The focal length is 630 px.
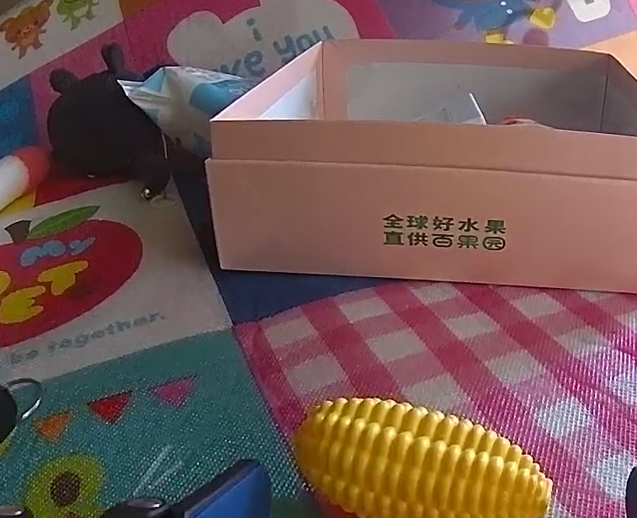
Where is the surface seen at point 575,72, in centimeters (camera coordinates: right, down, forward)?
(16.3, -12.7, 37.7)

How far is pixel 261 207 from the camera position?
259mm

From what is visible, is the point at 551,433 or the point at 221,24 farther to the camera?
the point at 221,24

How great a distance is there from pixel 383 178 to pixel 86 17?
410 mm

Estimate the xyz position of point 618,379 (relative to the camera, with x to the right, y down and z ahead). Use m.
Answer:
(0.101, 0.040, 0.191)

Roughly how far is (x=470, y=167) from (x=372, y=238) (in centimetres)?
5.0

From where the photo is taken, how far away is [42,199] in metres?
0.393

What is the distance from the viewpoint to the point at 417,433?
14.2 centimetres

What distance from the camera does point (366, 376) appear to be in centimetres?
20.7

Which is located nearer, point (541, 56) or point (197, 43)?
point (541, 56)

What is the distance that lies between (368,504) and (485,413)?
6.2 cm

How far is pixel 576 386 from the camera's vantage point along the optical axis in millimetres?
191

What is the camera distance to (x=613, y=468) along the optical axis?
0.520 ft

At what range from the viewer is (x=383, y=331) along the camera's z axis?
0.749 feet

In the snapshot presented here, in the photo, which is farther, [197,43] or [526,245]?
[197,43]

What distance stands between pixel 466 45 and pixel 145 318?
0.885 ft

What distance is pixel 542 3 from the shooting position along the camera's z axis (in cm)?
45.2

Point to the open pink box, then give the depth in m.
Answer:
[453, 231], 0.243 m
